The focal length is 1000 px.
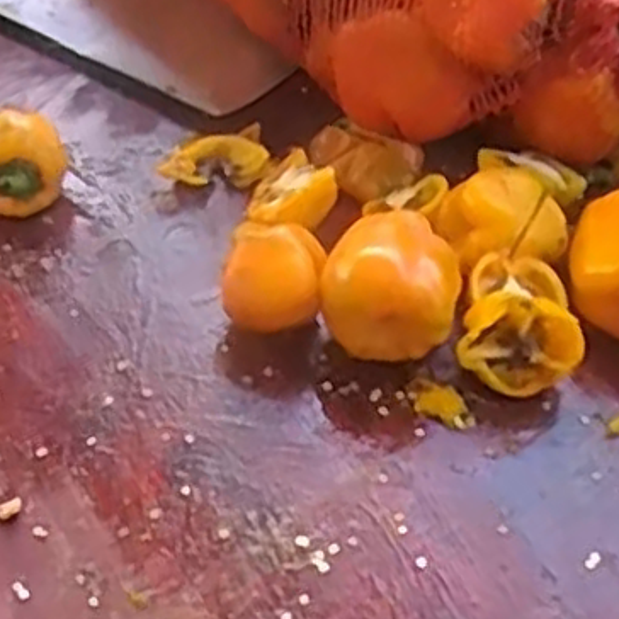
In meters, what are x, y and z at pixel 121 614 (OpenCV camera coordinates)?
(-0.081, 0.129, 0.440)

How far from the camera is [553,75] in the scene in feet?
1.95

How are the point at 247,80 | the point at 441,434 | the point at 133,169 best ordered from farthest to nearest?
the point at 247,80
the point at 133,169
the point at 441,434

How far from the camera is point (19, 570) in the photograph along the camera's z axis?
0.45 m

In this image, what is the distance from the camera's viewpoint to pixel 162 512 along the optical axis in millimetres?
472

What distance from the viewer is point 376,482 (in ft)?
1.60

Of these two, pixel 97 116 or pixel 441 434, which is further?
pixel 97 116

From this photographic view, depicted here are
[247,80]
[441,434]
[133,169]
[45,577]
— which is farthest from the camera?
[247,80]

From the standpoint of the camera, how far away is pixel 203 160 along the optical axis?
0.63m

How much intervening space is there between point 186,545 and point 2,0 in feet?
1.62

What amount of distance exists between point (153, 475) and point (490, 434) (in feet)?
0.55

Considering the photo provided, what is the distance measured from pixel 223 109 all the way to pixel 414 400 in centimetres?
26.7

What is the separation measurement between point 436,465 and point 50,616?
0.19 meters

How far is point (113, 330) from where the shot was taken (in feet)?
1.79

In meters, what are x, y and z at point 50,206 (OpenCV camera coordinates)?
(-0.158, -0.062, 0.595)

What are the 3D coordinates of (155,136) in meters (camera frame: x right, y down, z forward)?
(-0.104, -0.117, 0.664)

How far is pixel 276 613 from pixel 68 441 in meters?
0.13

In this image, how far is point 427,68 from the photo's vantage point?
594mm

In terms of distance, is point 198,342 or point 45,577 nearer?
point 45,577

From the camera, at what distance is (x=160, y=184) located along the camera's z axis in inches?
24.75

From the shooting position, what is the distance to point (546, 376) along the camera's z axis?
0.52m

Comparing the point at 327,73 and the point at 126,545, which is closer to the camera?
the point at 126,545

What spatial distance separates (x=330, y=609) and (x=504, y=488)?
10.3 centimetres
